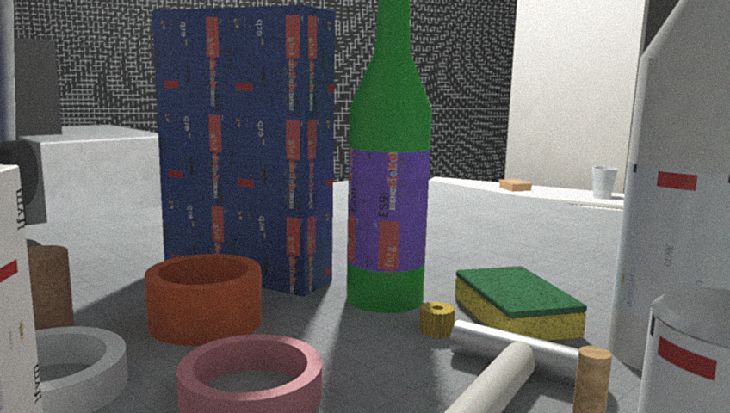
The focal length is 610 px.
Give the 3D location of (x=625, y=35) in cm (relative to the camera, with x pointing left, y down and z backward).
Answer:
(-78.3, -51.4, -183.3)

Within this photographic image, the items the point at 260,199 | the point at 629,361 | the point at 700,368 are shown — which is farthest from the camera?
the point at 260,199

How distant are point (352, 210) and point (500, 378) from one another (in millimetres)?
223

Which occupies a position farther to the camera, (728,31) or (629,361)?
(629,361)

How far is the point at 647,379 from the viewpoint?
26.7 cm

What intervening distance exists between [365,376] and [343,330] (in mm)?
82

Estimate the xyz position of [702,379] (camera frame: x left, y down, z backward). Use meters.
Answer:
(-0.133, 0.068, -0.240)

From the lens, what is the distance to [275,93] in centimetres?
57.4

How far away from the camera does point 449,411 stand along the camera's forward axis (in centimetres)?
35.6

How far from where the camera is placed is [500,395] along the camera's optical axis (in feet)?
1.26

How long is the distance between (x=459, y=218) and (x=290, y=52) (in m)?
0.47

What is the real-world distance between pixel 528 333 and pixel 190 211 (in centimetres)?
36.6

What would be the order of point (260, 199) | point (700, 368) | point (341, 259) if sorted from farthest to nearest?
point (341, 259)
point (260, 199)
point (700, 368)

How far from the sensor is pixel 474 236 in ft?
2.78

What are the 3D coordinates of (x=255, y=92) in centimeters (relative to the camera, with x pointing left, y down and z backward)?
(10.5, -10.9, -58.4)

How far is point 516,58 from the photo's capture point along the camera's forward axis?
2.10m

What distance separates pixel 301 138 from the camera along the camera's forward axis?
1.867 feet

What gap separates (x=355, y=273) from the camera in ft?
1.88

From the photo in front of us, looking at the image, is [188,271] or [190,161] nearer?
[188,271]

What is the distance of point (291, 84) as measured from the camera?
1.850 feet

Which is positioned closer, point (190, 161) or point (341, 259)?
point (190, 161)

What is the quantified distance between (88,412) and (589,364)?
31.4 centimetres

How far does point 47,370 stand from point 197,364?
0.12 meters
